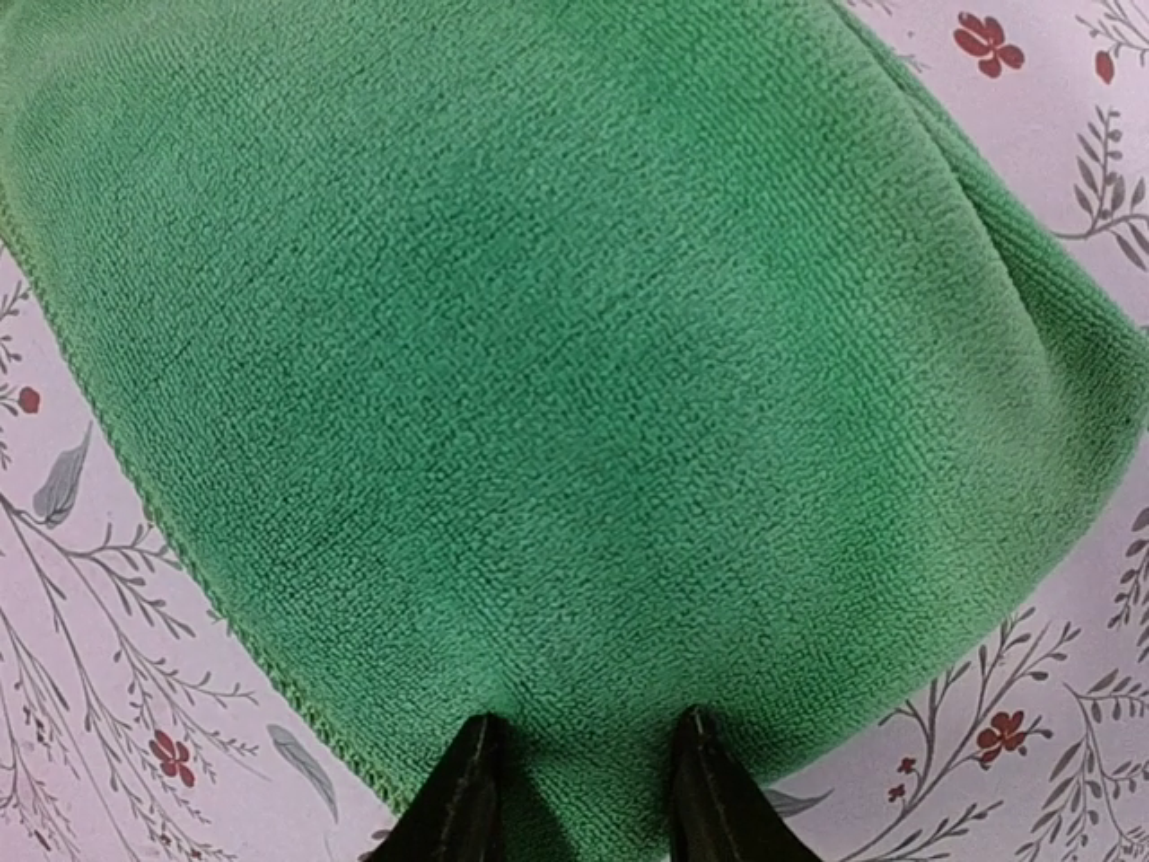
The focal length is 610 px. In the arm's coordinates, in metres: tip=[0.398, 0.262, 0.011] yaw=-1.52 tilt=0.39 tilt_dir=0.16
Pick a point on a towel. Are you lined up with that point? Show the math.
Towel: at (539, 358)
Going straight down, the gripper lands at: (585, 740)
Gap right in the picture ≈ -0.005 m
Gap up in the picture ≈ 0.063 m
Picture right, in the arm's axes = (cos(yaw), sin(yaw)) = (cos(-1.52), sin(-1.52)) = (0.051, -0.999)
Picture up, in the arm's axes = (-sin(yaw), cos(yaw)) = (0.999, 0.051)
Move = gap right * picture right + gap up * picture up = -0.005 * (0.051, -0.999) + 0.063 * (0.999, 0.051) = (0.063, 0.008) m
New position = tip + move = (0.398, 0.262) + (0.063, 0.008) = (0.461, 0.270) m
Length of the move = sqrt(0.063^2 + 0.008^2) = 0.064 m
Lined up (within 0.02 m)? 0.064 >= 0.02, so no
